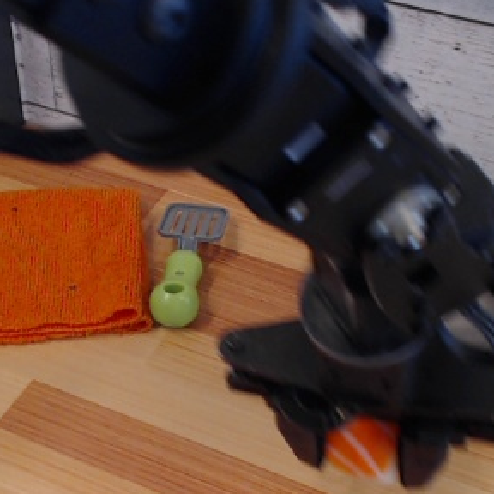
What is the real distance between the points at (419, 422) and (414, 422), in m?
0.002
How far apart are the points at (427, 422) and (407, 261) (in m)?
0.111
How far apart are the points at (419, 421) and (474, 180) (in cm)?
10.1
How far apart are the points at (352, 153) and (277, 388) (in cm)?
15.7
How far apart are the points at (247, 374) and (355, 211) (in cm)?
14.6
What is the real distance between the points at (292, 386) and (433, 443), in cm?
5.0
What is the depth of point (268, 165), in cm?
20.8
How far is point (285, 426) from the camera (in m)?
0.363
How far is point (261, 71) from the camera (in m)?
0.166
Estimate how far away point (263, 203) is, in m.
0.209
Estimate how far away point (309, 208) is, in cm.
21.6
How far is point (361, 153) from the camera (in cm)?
21.0
